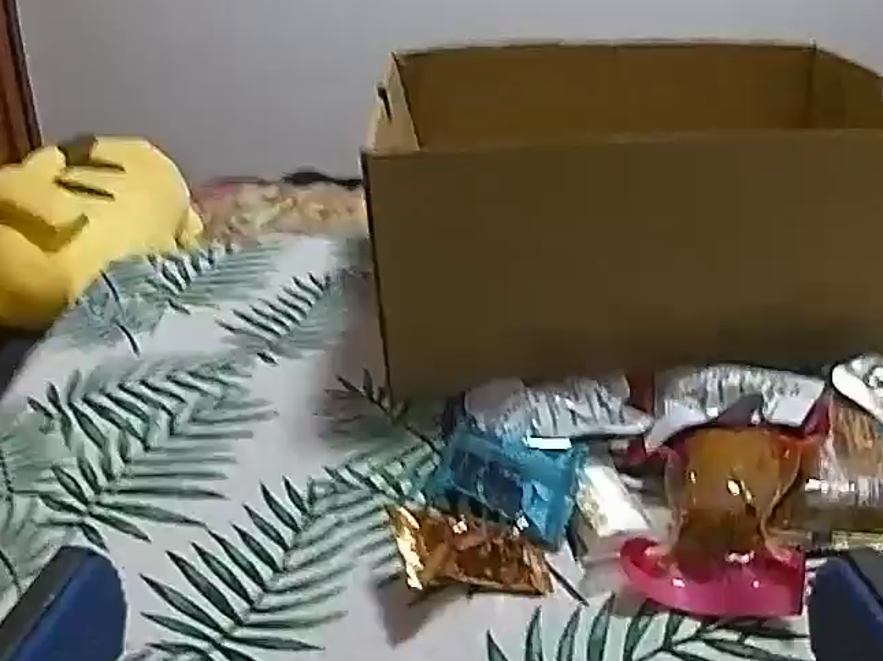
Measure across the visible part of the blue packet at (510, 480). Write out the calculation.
Physical span ≈ 5.4 cm
Opposite edges: (441, 460), (572, 499)
Span in pixels = √((572 - 441)² + (499 - 460)²) = 137 px
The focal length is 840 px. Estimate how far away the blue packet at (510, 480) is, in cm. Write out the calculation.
Depth = focal length · physical span / span in pixels = 840 · 5.4 / 137 = 33.1 cm
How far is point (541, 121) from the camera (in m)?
0.572
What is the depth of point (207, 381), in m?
0.423
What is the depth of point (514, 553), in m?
0.297
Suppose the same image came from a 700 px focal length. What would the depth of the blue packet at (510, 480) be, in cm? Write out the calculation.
Depth = focal length · physical span / span in pixels = 700 · 5.4 / 137 = 27.6 cm
